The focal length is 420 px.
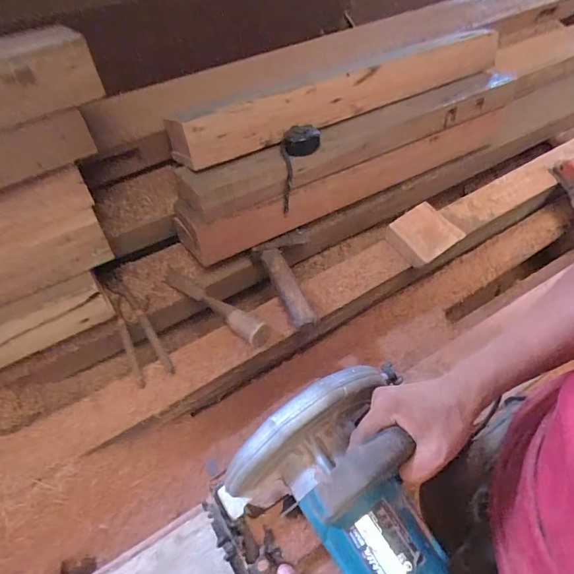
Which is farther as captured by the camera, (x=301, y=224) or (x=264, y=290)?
(x=264, y=290)

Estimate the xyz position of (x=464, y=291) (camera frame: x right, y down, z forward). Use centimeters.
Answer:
(36.8, 0.9, 87.5)

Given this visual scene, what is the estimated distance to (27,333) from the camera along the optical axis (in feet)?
1.973

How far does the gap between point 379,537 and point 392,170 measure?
26.19 inches

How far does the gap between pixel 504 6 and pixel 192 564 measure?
1.472 meters

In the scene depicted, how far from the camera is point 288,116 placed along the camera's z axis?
73.8 cm

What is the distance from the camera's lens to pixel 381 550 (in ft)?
1.265

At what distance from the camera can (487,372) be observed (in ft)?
1.271

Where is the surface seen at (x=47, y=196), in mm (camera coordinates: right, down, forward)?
(-334, -126, 590)

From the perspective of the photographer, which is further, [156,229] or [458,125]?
[458,125]

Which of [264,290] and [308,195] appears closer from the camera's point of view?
[308,195]

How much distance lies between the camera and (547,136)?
120.0 cm

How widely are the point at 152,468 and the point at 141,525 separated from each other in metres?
0.074

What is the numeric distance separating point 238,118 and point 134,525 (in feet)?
2.099

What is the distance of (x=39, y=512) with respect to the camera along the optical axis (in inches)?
22.03

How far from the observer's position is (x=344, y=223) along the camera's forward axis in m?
0.891

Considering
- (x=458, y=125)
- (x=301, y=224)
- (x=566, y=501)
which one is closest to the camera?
(x=566, y=501)

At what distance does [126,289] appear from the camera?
731mm

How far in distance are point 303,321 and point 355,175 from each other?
32.6 cm

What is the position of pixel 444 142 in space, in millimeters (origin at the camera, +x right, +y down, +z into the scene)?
(333, -305, 892)

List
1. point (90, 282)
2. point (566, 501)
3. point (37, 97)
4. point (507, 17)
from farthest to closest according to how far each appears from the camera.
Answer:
point (507, 17), point (90, 282), point (37, 97), point (566, 501)

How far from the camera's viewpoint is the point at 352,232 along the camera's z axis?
37.90 inches

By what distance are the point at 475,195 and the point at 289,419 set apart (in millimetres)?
703
